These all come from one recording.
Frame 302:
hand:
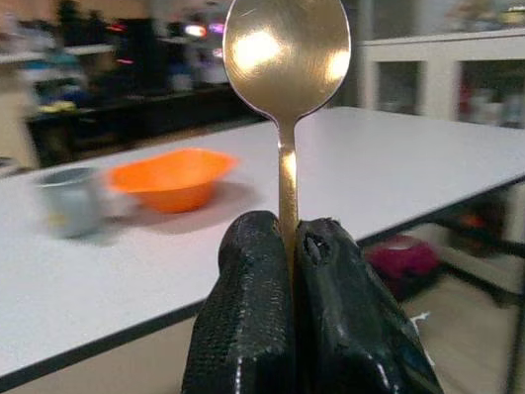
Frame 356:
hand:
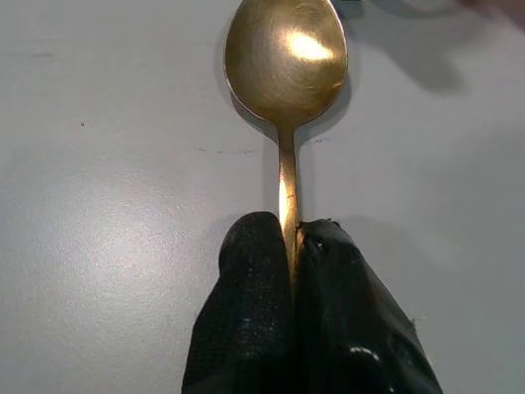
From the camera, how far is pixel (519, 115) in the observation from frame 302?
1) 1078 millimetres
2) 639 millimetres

1

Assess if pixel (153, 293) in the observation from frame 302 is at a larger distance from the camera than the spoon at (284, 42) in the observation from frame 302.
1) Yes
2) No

1

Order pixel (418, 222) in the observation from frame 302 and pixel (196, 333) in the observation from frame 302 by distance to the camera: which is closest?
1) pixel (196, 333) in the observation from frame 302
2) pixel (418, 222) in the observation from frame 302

1

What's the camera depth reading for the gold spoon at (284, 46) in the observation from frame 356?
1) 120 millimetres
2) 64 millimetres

1

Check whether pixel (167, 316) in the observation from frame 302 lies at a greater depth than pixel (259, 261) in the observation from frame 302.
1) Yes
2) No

1

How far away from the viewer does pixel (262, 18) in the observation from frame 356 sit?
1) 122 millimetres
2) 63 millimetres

1

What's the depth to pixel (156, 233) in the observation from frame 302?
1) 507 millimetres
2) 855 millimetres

1

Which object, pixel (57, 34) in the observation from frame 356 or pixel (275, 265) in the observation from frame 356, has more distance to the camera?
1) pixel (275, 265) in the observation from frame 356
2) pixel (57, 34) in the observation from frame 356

2

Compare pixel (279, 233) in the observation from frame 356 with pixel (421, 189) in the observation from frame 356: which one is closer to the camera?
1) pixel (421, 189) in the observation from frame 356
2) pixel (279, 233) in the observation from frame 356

2

